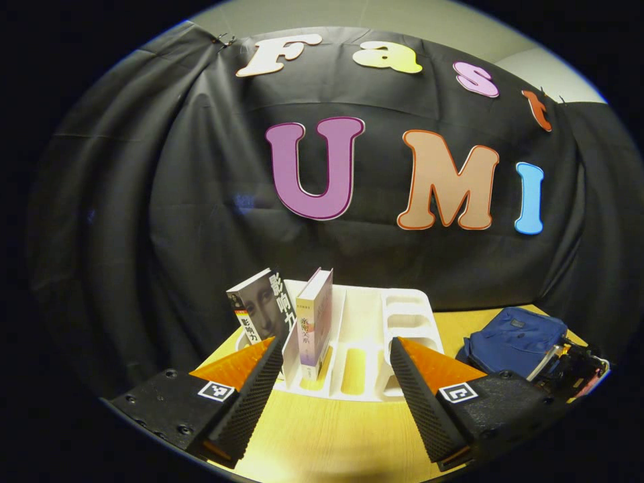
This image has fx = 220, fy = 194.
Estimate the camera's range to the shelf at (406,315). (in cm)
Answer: 36.4
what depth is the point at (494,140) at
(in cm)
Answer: 41.3
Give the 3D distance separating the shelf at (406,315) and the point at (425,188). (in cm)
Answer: 36.2
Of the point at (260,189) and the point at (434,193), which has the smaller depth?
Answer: point at (434,193)
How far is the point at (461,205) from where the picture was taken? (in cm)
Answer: 49.8
